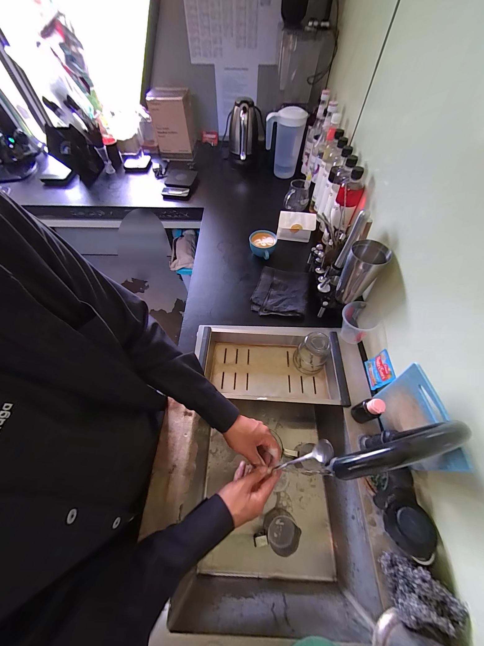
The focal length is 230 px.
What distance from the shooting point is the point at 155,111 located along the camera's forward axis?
1.029m

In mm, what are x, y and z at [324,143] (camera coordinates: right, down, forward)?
(307, -670, 849)

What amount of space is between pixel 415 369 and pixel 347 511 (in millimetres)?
374

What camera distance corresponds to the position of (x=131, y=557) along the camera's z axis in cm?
30.1

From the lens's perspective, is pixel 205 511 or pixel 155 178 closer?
pixel 205 511

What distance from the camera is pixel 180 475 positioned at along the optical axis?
46.7cm

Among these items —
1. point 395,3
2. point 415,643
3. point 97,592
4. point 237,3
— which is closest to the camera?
point 97,592

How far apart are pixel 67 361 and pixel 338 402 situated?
53.9 centimetres

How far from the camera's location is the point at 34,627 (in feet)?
0.711

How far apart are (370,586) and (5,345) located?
662 mm

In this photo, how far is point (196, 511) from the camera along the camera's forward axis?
36.1cm

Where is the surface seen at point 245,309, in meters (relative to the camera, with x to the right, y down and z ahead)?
(0.011, -0.041, 0.710)

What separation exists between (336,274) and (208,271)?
1.357 feet

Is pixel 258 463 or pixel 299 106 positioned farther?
pixel 299 106

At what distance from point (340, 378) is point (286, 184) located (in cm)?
93.8

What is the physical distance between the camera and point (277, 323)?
67.7 centimetres

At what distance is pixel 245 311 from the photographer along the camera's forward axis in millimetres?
706

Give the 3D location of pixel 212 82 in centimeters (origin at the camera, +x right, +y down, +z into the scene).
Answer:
(-13.4, -109.6, 103.5)

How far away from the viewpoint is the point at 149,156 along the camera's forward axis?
1231 mm

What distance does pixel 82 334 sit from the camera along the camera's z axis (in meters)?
0.238

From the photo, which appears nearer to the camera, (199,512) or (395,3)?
(199,512)

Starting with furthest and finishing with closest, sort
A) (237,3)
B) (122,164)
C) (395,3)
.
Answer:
1. (122,164)
2. (237,3)
3. (395,3)

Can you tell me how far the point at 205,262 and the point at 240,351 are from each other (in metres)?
0.352
